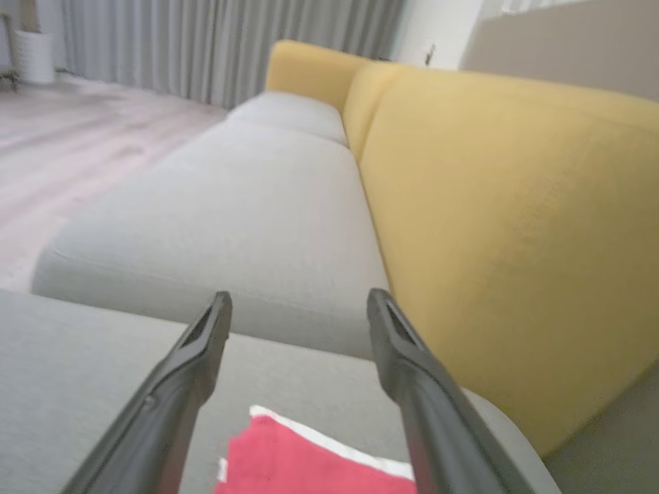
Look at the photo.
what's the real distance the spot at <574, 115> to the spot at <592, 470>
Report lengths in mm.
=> 504 millimeters
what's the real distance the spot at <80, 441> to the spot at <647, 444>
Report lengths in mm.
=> 654 millimeters
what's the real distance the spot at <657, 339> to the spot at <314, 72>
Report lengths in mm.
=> 2391 millimeters
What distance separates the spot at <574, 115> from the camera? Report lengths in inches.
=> 15.4 inches
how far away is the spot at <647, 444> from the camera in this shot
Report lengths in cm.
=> 45.1 centimeters
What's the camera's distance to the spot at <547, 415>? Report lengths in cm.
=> 49.8 centimeters
